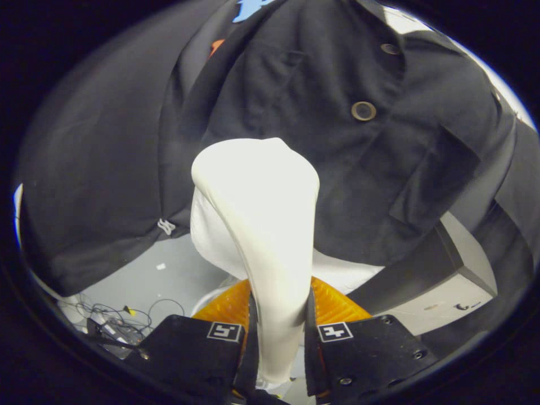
distance from camera to the spot at pixel [406, 98]? (Unit: centimetres) Roughly is fine.

Approx. 11 centimeters.

distance from camera to the dark shirt located at [314, 140]? (Unit: centimetres) Roughly is fine.

Approx. 17 centimeters.

distance from camera to the light floor located at [174, 275]? (Unit: centimetres) Roughly is fine.

Approx. 95 centimeters.

